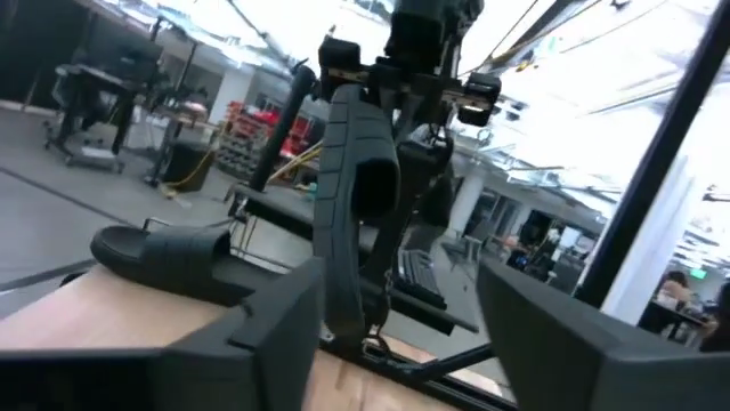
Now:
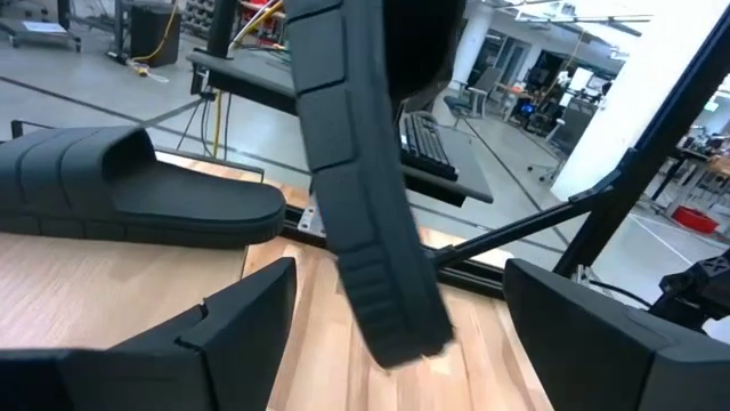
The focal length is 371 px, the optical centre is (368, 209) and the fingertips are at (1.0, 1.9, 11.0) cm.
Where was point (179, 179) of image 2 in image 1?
[246, 267]
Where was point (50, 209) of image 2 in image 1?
[174, 273]
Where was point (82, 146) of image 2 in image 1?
[202, 237]
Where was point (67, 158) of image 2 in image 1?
[195, 243]
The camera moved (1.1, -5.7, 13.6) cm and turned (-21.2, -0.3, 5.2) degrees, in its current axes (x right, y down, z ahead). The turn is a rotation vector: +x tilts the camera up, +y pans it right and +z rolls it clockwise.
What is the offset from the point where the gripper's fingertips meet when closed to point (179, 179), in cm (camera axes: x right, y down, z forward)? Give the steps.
In image 1: (246, 267)
Lens distortion: small
With the camera's turn undone = (246, 267) rotated by (21.2, 0.3, -5.2) degrees = (247, 139)
Disparity in x = 247 - 179 = 68 px
Pixels from centre = 247 - 368 = -121 px
Depth = (focal length * move right - pixels from centre * move ahead) / disparity = (371 * 1.1 - (-121) * 13.6) / 68 = (408.1 - (-1645.6)) / 68 = 2053.7 / 68 = 30.2 cm
Right of the camera: about -15.5 cm
Down from the camera: about -2.5 cm
From the fingertips = (right, down, depth) - fingertips = (-15.5, -2.5, 30.2) - (1.0, 1.9, 11.0) = (-16.5, -4.4, 19.2) cm
Would the fingertips close on that exact spot? no
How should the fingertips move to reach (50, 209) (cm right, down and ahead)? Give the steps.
In image 1: (174, 273)
Lens distortion: small
With the camera's turn undone = (174, 273) rotated by (21.2, 0.3, -5.2) degrees = (177, 152)
Disparity in x = 177 - 50 = 127 px
Pixels from centre = 177 - 368 = -191 px
Depth = (focal length * move right - pixels from centre * move ahead) / disparity = (371 * 1.1 - (-191) * 13.6) / 127 = (408.1 - (-2597.6)) / 127 = 3005.7 / 127 = 23.7 cm
Right of the camera: about -20.6 cm
Down from the camera: about 0.0 cm
From the fingertips = (right, down, depth) - fingertips = (-20.6, 0.0, 23.7) - (1.0, 1.9, 11.0) = (-21.6, -1.9, 12.7) cm
Would the fingertips close on that exact spot? no
